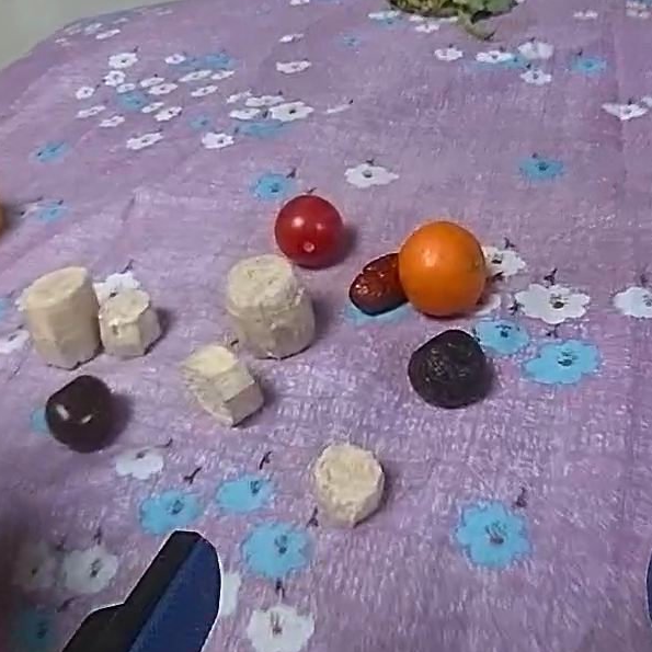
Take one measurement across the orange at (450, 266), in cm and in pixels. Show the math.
Real span ~ 3.1 cm
Edge pixels: (400, 277), (484, 260)
Apparent span = sqrt((484 - 400)**2 + (277 - 260)**2) = 86 px
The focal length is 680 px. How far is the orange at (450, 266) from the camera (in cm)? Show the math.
Depth = focal length * real span / apparent span = 680 * 3.1 / 86 = 24.5 cm
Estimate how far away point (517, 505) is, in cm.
19.9
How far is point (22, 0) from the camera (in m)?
1.251
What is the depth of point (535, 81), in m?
0.408
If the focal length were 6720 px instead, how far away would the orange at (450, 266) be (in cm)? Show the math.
Depth = focal length * real span / apparent span = 6720 * 3.1 / 86 = 242.2 cm
